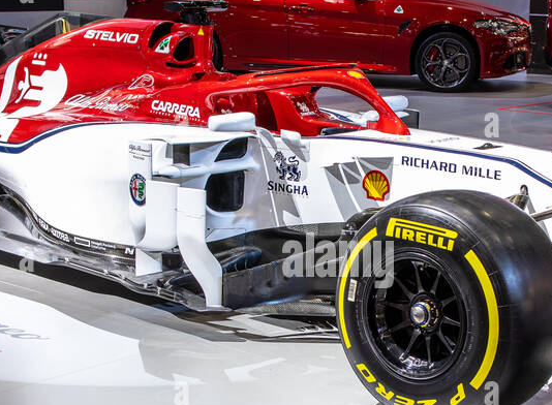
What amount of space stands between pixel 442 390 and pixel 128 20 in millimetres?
3121

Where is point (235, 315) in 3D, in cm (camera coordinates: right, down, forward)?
(-19, 53, 541)

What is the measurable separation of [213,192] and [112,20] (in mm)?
1434

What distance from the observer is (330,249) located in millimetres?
5017

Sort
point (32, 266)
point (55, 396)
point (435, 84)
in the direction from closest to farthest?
point (55, 396)
point (32, 266)
point (435, 84)

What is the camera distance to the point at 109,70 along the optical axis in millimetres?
6239

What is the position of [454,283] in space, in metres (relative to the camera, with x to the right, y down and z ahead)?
(0.59, 0.27, 3.82)

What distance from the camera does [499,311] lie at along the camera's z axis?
367 centimetres

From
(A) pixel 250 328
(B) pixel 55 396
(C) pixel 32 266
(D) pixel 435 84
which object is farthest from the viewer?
(D) pixel 435 84

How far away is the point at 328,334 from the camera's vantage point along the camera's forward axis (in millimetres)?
5111

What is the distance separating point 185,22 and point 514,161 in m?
2.53

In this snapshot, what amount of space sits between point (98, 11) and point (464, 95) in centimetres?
783

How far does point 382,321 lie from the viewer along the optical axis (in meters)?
4.14

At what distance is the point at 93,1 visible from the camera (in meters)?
18.6

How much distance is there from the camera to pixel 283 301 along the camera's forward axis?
507 cm

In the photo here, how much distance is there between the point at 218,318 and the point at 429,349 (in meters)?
1.59

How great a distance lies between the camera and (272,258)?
525 centimetres

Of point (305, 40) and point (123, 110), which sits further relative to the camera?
point (305, 40)

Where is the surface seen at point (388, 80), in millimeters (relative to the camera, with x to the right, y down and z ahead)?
(1432, -1550, 14853)

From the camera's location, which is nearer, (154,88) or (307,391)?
(307,391)

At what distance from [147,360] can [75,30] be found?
95.1 inches

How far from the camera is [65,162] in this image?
5634mm

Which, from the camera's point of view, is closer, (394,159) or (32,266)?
(394,159)
